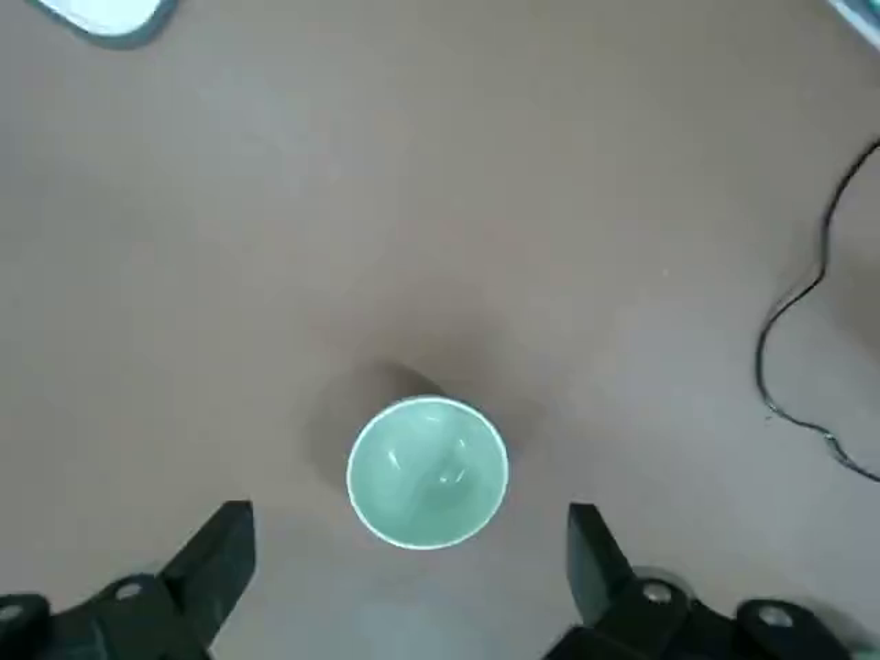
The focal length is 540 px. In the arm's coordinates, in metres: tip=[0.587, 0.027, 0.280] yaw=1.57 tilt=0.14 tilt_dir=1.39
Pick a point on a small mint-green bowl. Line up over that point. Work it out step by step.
Small mint-green bowl: pixel (429, 473)
Going straight down, the gripper lands at: (389, 348)
Error right in the image ≈ 0.031 m
Error up in the image ≈ -0.104 m
Image right, in the arm's axes = (cos(yaw), sin(yaw)) = (cos(1.57), sin(1.57)) = (0.001, 1.000)
Image up, in the arm's axes = (-sin(yaw), cos(yaw)) = (-1.000, 0.001)
Move = error right · image right + error up · image up = 0.031 · (0.001, 1.000) + (-0.104) · (-1.000, 0.001) = (0.104, 0.031) m
New position = tip + move = (0.587, 0.027) + (0.104, 0.031) = (0.691, 0.058) m
Length of the move = √(0.104² + 0.031²) = 0.109 m
Lined up before moving (within 0.02 m)? 0.109 ≥ 0.02, so no
